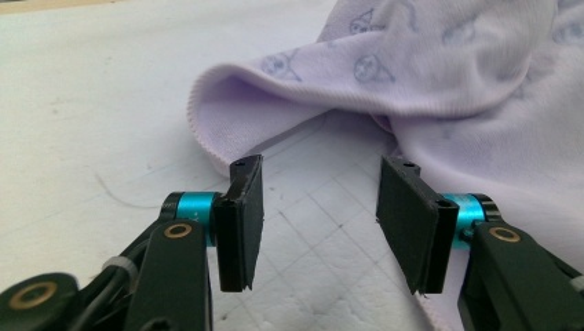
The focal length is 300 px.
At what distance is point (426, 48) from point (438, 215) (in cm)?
13.2

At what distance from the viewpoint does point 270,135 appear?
0.567ft

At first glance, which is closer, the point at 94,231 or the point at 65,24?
the point at 94,231

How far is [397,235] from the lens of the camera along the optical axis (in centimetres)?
8.9

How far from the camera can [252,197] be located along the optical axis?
0.273 ft

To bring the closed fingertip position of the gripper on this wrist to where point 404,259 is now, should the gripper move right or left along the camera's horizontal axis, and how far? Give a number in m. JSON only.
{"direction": "right", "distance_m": 0.022}

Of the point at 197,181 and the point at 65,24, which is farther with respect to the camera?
the point at 65,24

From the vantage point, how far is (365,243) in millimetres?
147

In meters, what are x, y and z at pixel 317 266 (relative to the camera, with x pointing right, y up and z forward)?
(0.011, -0.046, 0.135)

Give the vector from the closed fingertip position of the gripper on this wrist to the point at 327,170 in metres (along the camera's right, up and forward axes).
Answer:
(0.011, 0.005, 0.061)

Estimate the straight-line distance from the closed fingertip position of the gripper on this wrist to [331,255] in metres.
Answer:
0.04

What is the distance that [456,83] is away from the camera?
0.544 ft

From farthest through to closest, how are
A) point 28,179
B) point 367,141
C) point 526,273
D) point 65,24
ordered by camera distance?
point 65,24 > point 367,141 > point 28,179 > point 526,273

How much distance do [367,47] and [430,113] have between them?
0.171 feet

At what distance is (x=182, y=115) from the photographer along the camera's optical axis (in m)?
0.19

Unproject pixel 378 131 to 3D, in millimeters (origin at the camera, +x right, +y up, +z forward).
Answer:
(59, 23, 206)

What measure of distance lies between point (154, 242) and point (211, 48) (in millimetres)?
215

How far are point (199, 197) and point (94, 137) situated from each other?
12.2cm

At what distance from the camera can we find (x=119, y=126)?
172 millimetres

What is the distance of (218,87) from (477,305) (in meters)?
0.14

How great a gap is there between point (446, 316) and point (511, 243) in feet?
0.28

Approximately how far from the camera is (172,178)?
0.15m

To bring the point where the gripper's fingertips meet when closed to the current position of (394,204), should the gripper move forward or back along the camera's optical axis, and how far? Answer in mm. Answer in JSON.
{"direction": "back", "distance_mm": 22}

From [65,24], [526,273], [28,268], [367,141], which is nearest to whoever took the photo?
[526,273]

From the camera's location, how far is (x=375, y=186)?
0.564 ft

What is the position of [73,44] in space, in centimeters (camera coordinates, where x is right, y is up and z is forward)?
(-16.1, 8.9, 21.9)

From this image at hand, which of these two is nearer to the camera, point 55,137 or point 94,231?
point 94,231
